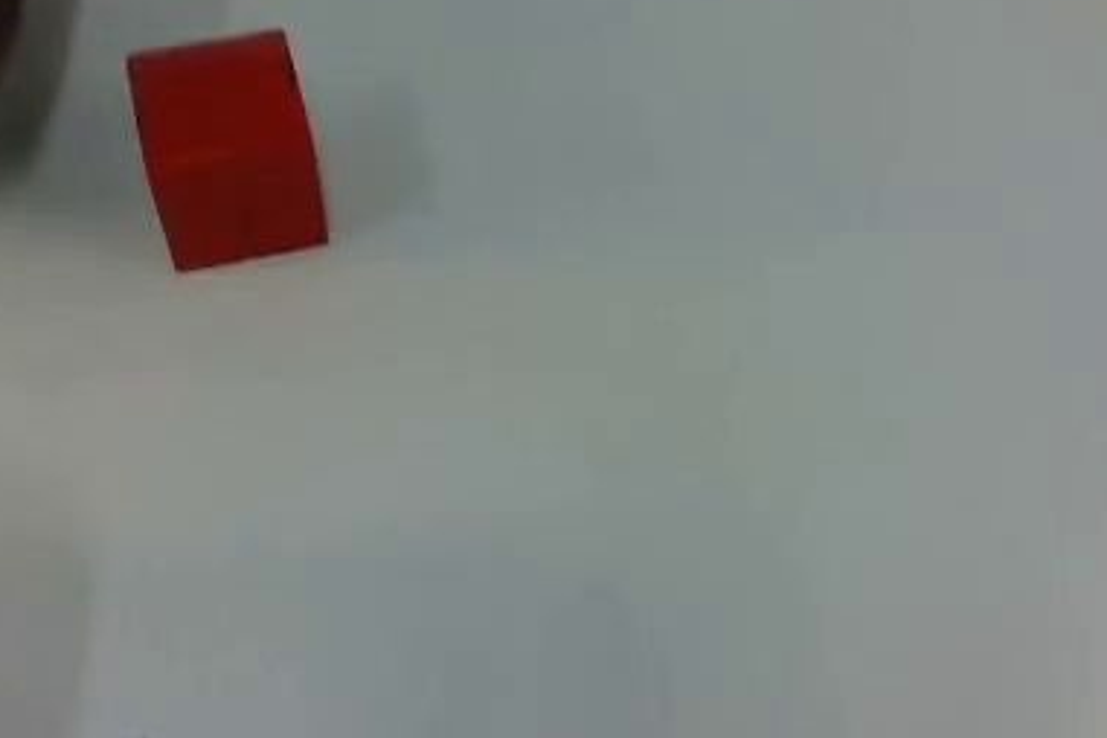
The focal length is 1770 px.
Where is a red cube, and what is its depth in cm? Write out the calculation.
Pixel: (225, 129)
Edge pixels: (208, 42), (247, 256)
Size in the image = √((247 − 208)² + (256 − 42)²) = 218 px
Actual size ≈ 6.5 cm
Distance = focal length × actual size / size in the image = 1770 × 6.5 / 218 = 52.8 cm
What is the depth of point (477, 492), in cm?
50.6
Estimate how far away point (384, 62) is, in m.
0.60
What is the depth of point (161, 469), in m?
0.51
